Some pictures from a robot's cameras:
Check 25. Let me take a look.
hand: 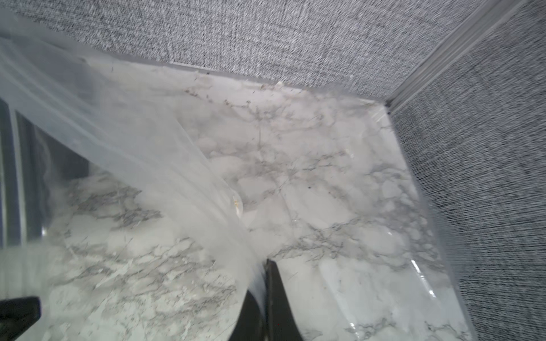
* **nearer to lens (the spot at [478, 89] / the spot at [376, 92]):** the spot at [478, 89]
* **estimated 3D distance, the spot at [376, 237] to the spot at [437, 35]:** 46 cm
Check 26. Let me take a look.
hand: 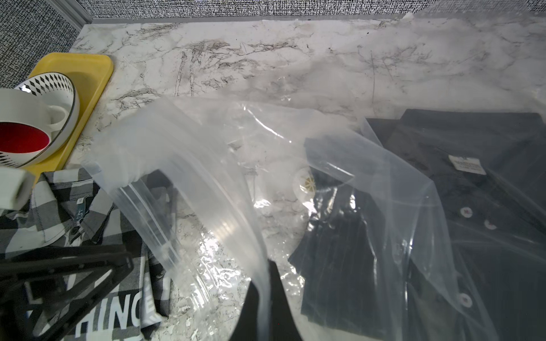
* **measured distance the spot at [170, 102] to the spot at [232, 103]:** 13 cm
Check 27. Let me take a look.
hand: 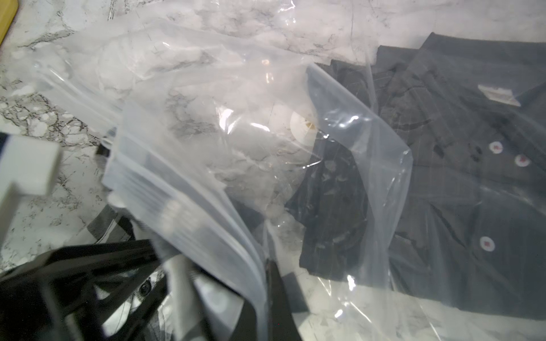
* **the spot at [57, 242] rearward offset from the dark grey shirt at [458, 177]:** 7 cm
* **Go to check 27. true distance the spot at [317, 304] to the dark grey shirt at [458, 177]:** 16 cm
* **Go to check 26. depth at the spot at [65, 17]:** 53 cm
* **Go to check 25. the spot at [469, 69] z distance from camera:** 44 cm
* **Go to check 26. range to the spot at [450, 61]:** 33 cm
